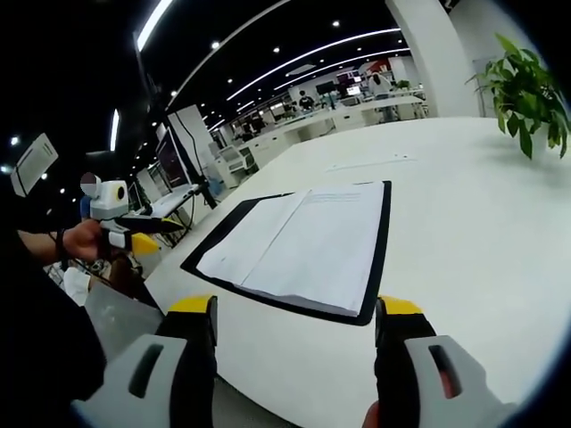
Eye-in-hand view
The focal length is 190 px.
(1) Point (401, 336) is less than 0.1 feet from camera, true?
A. No
B. Yes
Solution: A
(2) ok so point (391, 268) and point (276, 209), which one is further away from the camera in this shot
A. point (276, 209)
B. point (391, 268)
Solution: A
(3) What's the depth of point (225, 167) in this frame?
A. 17.6 feet
B. 43.0 feet
C. 27.5 feet
D. 11.3 feet
Solution: D
(4) Does point (363, 86) lie beyond 6 feet of the camera?
A. Yes
B. No
Solution: A
(5) Camera-to-point (374, 91) range?
A. 97.7 feet
B. 10.8 feet
C. 46.9 feet
D. 22.5 feet
Solution: B
(6) distance camera point (221, 175)
A. 8.0 feet
B. 11.9 feet
Solution: B
